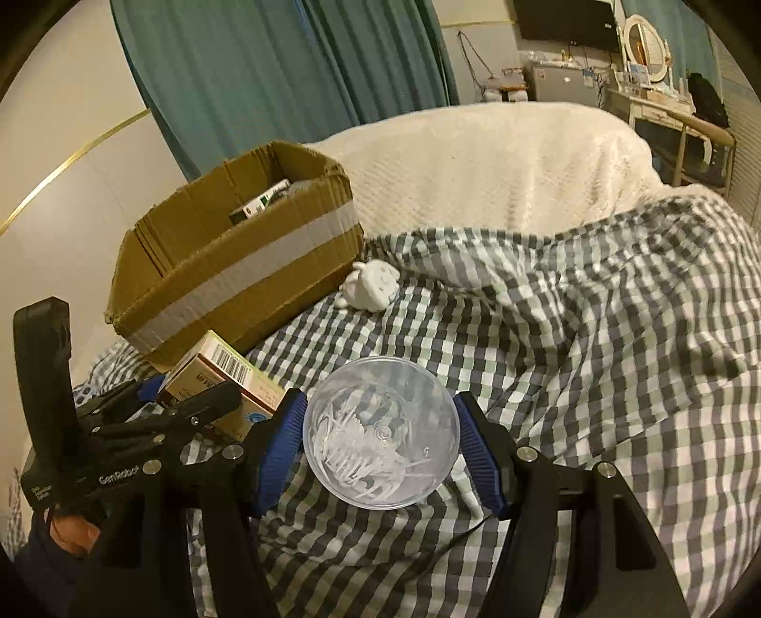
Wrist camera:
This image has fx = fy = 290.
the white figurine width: 0.058 metres
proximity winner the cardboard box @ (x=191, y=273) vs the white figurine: The cardboard box
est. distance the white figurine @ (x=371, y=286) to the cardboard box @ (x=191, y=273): 0.168 metres
